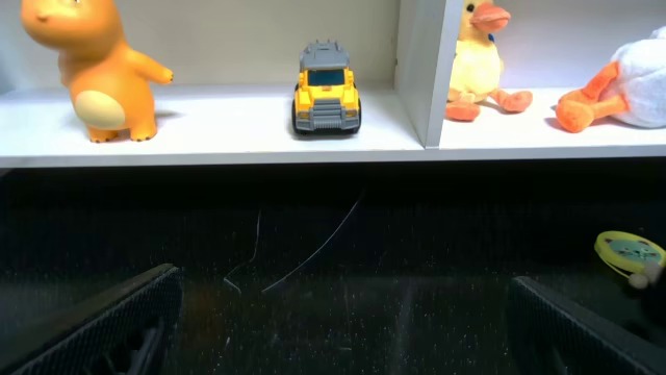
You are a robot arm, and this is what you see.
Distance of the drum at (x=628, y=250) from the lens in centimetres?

Close to 29 cm.

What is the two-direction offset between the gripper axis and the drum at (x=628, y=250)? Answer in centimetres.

Move the gripper 25 cm to the right and 10 cm down.

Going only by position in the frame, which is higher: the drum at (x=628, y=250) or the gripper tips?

In the frame, the drum at (x=628, y=250) appears higher than the gripper tips.

